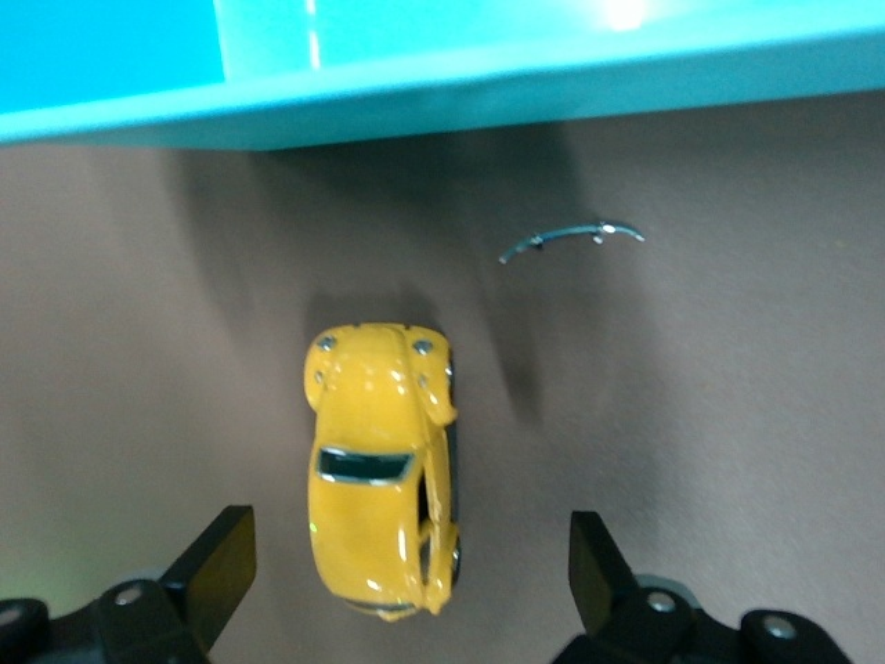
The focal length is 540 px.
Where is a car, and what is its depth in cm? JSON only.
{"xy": [379, 465], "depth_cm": 16.5}
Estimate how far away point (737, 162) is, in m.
0.15
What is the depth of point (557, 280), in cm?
16.9
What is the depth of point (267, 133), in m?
0.12
